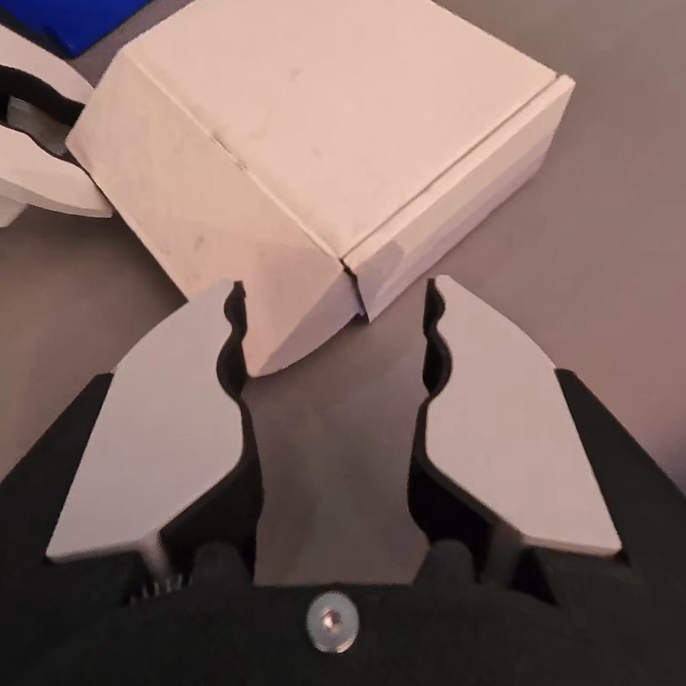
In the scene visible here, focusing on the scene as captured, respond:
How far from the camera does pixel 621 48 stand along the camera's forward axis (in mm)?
211

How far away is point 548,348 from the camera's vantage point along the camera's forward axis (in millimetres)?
179

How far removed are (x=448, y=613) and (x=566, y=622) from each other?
1.3cm

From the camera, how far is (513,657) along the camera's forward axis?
0.166 ft

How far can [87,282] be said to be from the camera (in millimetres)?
225

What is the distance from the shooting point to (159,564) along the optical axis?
2.60 inches

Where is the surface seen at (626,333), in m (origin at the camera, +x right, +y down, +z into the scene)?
(0.109, -0.005, 0.176)

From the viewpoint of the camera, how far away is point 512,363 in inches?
3.73

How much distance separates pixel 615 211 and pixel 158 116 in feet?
0.64

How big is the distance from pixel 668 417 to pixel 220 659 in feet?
0.57

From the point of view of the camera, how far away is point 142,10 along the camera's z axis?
0.916ft

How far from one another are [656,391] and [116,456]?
0.18 metres

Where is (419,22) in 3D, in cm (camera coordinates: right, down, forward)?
(3.0, -12.7, 16.8)

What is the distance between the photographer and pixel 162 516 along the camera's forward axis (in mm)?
67

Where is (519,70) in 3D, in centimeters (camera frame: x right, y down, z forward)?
(6.3, -9.9, 15.5)

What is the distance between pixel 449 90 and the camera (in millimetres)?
157

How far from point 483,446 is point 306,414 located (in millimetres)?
118

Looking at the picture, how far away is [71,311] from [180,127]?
111 millimetres
